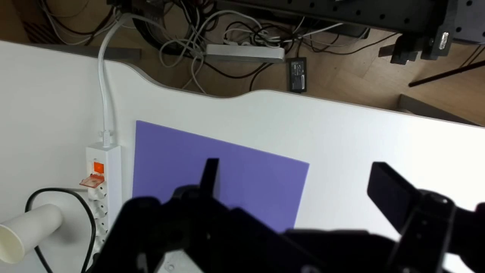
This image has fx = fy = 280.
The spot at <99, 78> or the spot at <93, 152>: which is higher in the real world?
the spot at <93, 152>

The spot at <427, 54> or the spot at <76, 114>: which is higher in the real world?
the spot at <427, 54>

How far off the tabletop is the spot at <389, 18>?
4.8 centimeters

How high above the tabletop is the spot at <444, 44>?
6.5 centimeters

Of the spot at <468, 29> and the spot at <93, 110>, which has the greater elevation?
the spot at <468, 29>

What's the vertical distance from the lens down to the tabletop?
45.3 centimeters

